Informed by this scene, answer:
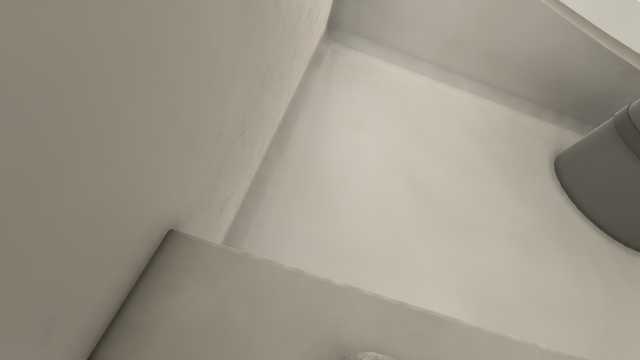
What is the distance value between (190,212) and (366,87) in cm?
86.6

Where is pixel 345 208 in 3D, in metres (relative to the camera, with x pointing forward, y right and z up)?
(0.685, 0.064, -0.071)

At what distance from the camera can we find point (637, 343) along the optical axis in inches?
26.63

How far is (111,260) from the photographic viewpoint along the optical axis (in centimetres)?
18.3

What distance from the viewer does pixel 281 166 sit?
707mm

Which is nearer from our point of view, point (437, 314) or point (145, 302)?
point (145, 302)

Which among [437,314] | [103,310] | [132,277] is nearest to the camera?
[103,310]

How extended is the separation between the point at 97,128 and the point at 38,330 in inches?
4.26

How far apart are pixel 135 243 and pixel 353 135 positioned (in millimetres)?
709

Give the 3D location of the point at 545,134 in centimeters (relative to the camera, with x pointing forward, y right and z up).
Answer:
(115.0, 94.8, 19.1)

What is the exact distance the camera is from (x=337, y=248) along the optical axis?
0.618 meters

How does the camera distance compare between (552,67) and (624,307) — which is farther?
(552,67)

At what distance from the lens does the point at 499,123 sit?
110.6 centimetres

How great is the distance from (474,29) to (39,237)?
130.5 cm

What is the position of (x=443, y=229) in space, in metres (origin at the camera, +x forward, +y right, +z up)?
(0.726, 0.328, -0.131)

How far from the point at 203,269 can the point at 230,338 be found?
63mm

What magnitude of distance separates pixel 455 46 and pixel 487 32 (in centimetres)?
11.2

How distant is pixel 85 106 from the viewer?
0.403 ft

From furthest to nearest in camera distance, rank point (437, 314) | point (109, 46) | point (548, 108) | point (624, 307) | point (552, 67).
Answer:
1. point (548, 108)
2. point (552, 67)
3. point (624, 307)
4. point (437, 314)
5. point (109, 46)

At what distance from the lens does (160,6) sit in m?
0.148

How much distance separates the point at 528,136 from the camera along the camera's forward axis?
1106 mm

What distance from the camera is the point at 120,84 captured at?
0.455 feet

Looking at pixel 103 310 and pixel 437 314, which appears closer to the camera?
pixel 103 310
